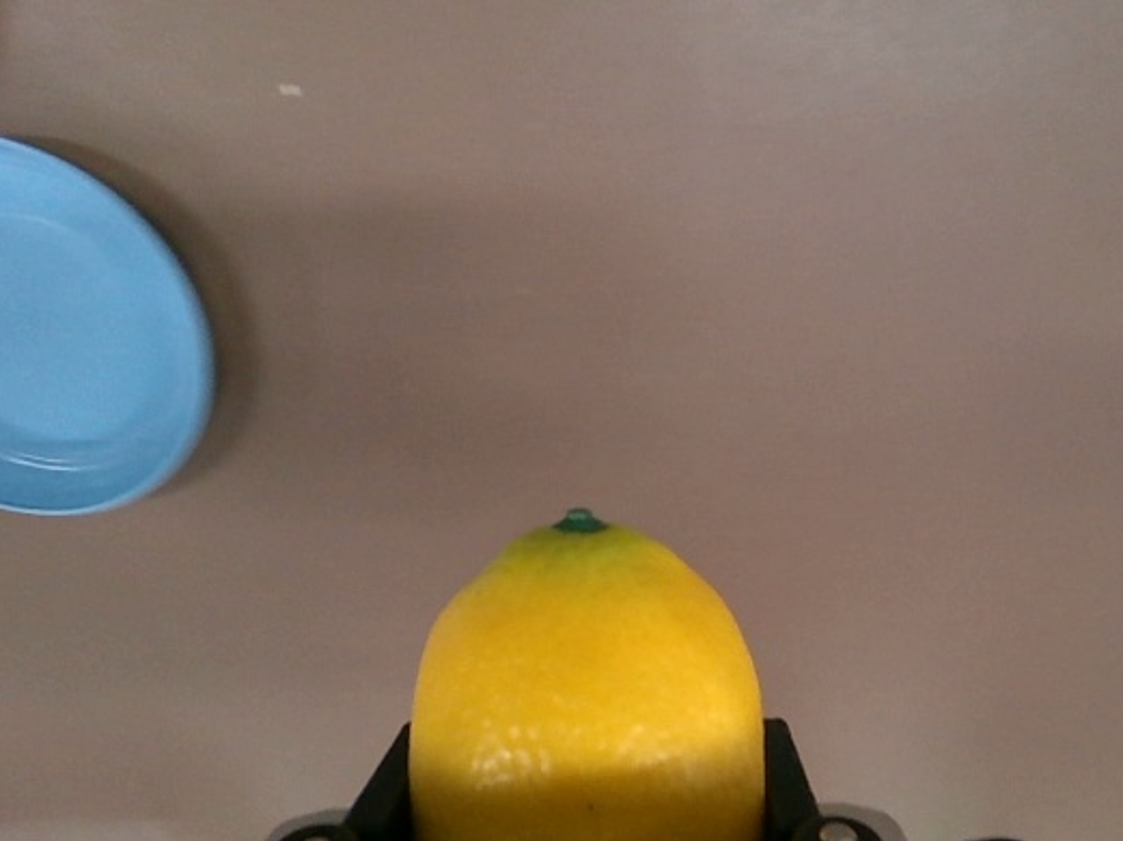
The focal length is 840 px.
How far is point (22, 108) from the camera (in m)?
0.403
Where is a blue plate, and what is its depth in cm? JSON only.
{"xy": [80, 328], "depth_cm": 43.5}
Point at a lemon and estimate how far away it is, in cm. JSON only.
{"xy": [589, 723], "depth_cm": 11.8}
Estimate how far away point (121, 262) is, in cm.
42.0
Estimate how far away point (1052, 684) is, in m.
0.554
